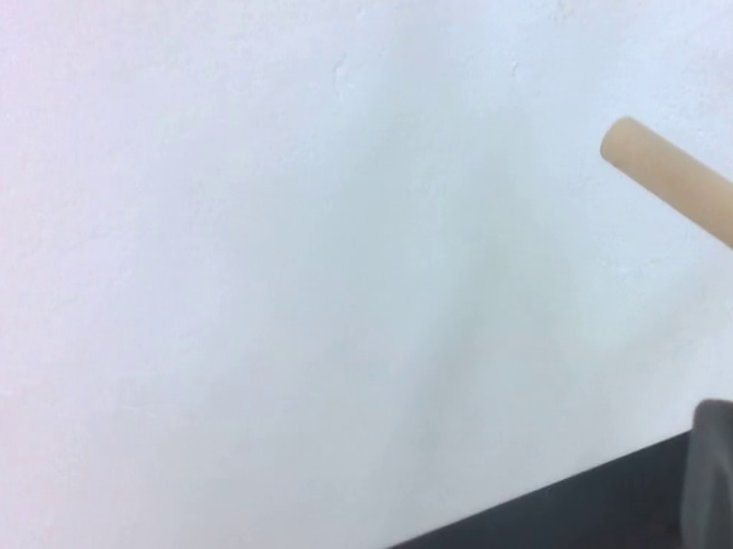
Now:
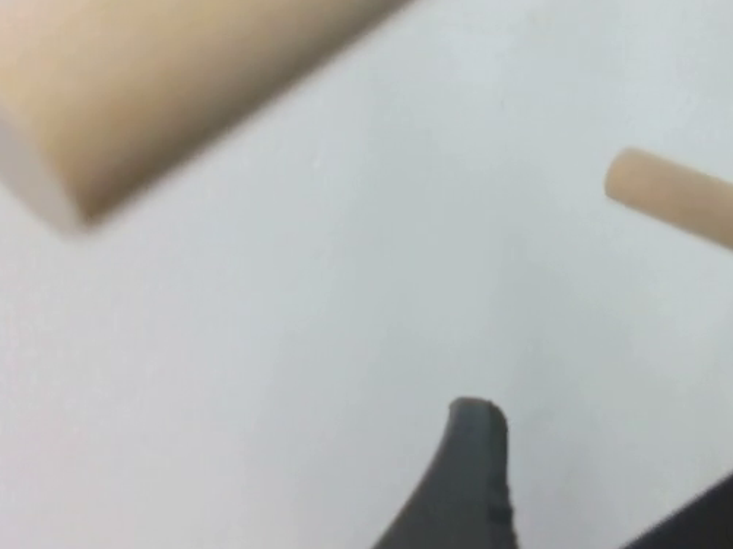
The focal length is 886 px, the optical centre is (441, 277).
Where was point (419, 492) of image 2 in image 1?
on the gripper
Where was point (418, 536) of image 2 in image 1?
on the gripper
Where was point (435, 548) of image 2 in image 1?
on the gripper
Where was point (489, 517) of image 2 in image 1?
on the gripper
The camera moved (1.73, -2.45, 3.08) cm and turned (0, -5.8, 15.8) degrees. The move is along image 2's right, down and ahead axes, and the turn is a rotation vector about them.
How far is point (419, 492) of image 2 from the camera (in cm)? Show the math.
Same point in image 1: it moves with the camera, so can't triangulate
Estimated depth: about 8.5 cm
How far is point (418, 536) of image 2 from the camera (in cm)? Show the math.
Same point in image 1: it moves with the camera, so can't triangulate
Estimated depth: about 7.8 cm
